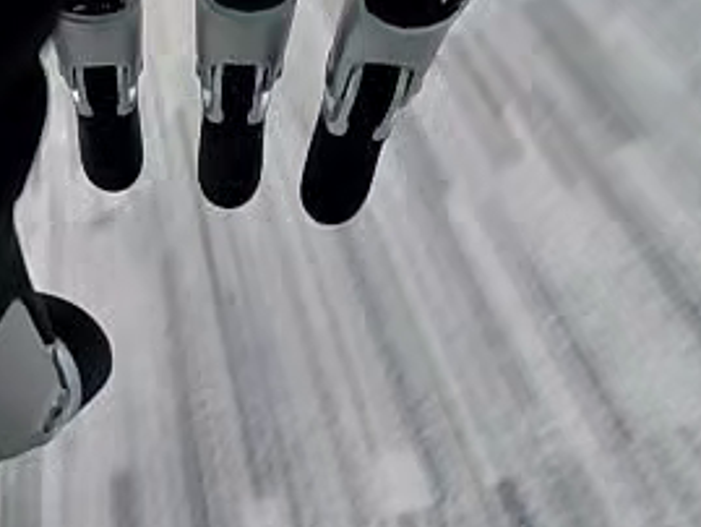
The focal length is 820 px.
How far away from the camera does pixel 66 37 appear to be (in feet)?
0.484

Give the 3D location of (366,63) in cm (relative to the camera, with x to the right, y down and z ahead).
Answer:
(0.2, -3.3, 14.8)

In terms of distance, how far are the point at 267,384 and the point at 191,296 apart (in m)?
0.131

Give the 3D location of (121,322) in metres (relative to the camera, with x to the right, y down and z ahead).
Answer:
(-0.209, 0.050, 0.734)

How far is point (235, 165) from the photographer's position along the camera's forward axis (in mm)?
197

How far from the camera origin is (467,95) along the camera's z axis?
0.788 metres

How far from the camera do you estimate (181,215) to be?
79.6cm

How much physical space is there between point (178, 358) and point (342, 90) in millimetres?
557

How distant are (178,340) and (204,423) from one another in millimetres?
95

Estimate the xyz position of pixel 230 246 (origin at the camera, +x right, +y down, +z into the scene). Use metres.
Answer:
(-0.108, -0.018, 0.757)

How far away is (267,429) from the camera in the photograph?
62.1 centimetres

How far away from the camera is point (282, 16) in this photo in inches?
6.27

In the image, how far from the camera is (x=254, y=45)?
0.536 ft

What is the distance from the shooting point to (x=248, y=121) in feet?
0.612

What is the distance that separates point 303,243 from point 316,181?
545mm

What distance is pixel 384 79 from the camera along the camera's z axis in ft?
0.500
